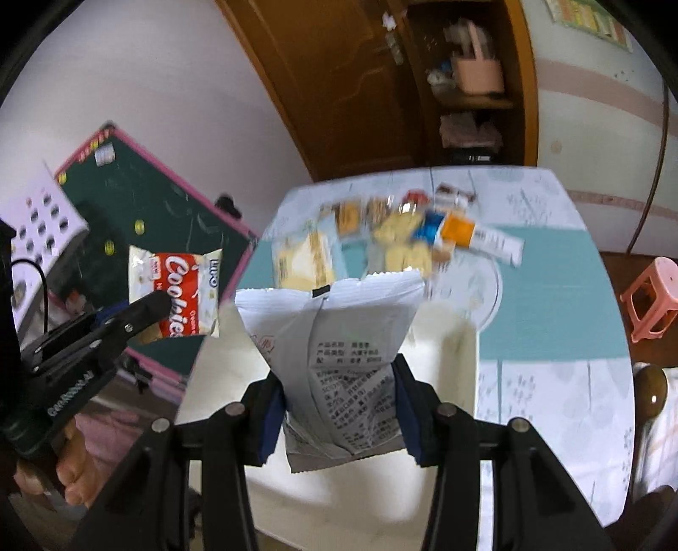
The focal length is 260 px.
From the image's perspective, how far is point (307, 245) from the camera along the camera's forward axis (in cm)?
39.7

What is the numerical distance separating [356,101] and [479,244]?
1.330 m

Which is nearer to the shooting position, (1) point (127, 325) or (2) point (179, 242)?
(1) point (127, 325)

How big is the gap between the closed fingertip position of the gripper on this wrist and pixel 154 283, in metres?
0.140

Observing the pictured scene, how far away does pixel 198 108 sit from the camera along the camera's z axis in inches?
31.39

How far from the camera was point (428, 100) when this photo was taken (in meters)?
1.039

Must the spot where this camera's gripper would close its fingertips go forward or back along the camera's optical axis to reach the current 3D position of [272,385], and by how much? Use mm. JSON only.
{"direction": "back", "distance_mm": 38}

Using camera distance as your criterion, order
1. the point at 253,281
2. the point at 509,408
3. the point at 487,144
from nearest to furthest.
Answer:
the point at 509,408, the point at 253,281, the point at 487,144

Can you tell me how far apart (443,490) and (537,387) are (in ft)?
0.841

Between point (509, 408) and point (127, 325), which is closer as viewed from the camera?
point (127, 325)

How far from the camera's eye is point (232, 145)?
102.6cm

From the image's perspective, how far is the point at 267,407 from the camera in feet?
0.256

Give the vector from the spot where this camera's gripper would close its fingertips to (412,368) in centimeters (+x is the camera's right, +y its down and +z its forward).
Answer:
(8.0, 4.9, 14.6)

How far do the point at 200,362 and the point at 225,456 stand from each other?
27.4 centimetres

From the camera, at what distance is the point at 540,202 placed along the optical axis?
1.112 feet

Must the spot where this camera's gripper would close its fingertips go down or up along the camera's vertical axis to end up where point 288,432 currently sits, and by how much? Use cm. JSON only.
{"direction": "down", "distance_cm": 2.7}

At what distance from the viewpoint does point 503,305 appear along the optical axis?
10.86 inches

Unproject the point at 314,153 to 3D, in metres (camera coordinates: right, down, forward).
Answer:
(-0.168, -0.918, 1.540)

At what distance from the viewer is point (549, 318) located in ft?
0.787

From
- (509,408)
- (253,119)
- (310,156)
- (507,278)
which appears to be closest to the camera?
(509,408)

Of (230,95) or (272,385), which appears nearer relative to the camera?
(272,385)

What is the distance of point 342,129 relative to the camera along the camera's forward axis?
1.355m

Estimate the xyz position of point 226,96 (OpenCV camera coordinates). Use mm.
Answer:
(-557, -963, 917)

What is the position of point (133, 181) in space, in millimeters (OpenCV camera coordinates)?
(-571, -307, 501)

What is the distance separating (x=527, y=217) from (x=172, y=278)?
1.567 feet

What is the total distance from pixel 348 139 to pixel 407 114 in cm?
40.1

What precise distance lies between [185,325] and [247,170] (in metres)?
1.216
